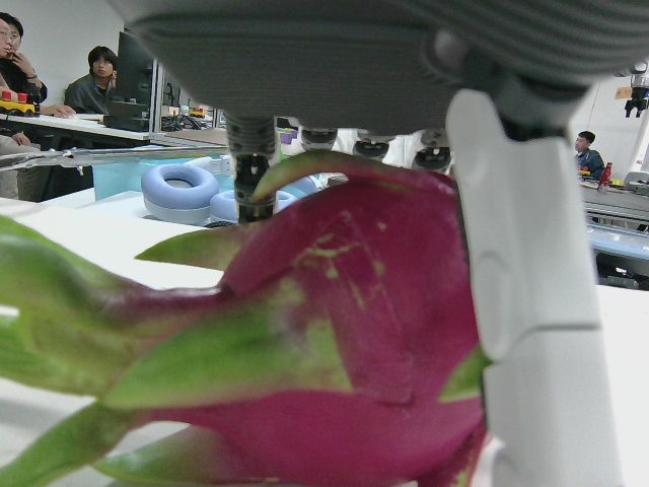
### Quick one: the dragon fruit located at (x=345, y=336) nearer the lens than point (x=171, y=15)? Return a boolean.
False

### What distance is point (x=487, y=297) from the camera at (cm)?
Roughly 7.2cm.

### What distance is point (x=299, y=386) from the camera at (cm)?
Roughly 10.3cm.

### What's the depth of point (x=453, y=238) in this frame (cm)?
Roughly 10.9cm.

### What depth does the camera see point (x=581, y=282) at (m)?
Roughly 0.066m.

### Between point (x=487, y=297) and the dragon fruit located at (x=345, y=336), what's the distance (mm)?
Roughly 40mm.

